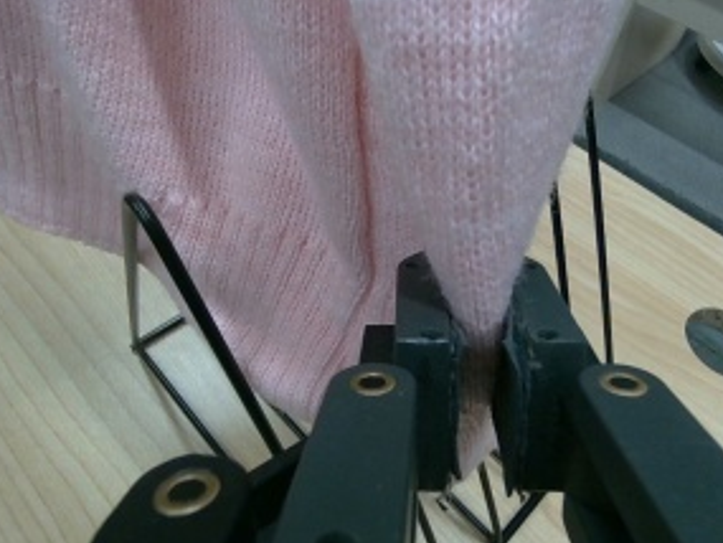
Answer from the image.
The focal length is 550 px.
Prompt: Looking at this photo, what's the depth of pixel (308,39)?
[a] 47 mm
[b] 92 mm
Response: b

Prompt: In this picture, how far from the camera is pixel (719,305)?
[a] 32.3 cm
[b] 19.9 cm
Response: a

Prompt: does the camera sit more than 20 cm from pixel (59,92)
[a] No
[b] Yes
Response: a

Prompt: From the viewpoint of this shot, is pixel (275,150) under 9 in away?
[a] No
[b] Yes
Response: b

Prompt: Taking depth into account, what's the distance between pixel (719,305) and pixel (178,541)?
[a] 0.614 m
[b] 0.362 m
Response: b

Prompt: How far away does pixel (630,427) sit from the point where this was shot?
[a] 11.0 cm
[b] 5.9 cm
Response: b

